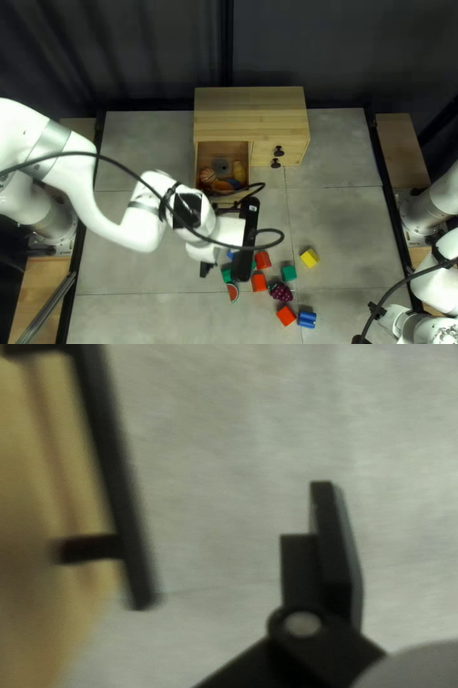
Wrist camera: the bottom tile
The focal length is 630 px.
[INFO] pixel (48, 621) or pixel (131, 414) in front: pixel (48, 621)
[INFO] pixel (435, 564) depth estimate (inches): 12.1
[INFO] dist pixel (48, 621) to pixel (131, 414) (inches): 4.4
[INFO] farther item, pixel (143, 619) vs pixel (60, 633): pixel (143, 619)
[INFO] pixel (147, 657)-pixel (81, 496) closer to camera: pixel (81, 496)
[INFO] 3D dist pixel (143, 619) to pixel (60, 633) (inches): 4.5
